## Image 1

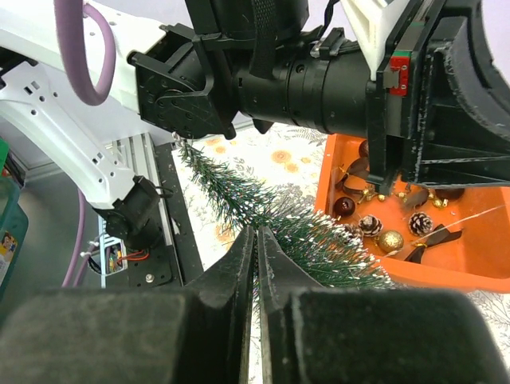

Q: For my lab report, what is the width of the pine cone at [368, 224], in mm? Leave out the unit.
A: 35
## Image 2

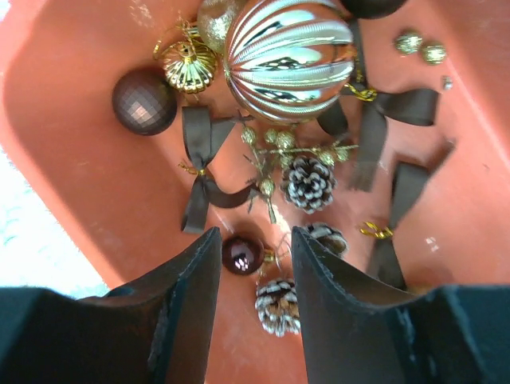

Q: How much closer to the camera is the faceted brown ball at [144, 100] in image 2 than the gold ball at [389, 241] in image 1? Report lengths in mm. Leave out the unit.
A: 281
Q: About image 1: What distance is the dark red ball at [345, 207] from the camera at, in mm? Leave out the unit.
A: 551
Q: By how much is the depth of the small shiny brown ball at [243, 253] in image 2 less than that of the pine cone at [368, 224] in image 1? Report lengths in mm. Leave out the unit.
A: 268
